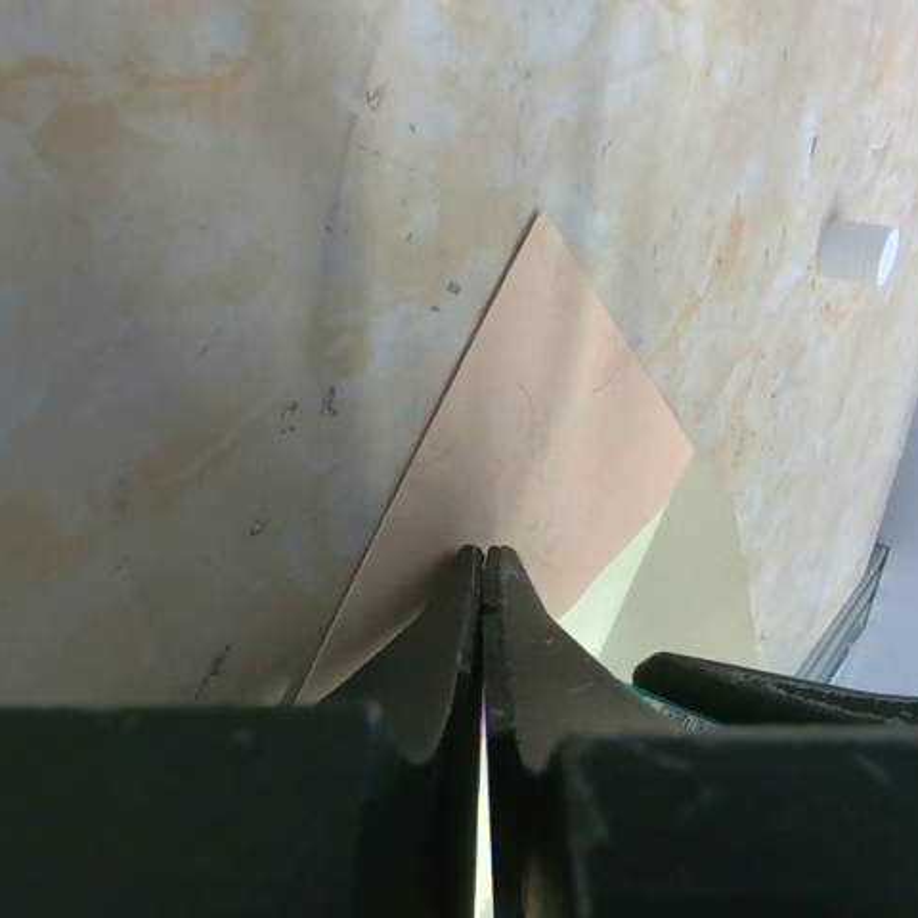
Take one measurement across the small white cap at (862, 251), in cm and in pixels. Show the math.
Actual span ~ 2.3 cm
Endpoints: (822, 243), (895, 258)
Span in pixels = sqrt((895 - 822)**2 + (258 - 243)**2) = 75 px
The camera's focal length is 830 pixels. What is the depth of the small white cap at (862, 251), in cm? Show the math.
Distance from the camera = focal length * actual span / span in pixels = 830 * 2.3 / 75 = 25.5 cm
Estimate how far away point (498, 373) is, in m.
0.142
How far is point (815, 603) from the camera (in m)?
0.487
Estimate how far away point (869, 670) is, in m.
0.730
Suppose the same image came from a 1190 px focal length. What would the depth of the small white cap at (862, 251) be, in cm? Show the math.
Distance from the camera = focal length * actual span / span in pixels = 1190 * 2.3 / 75 = 36.5 cm
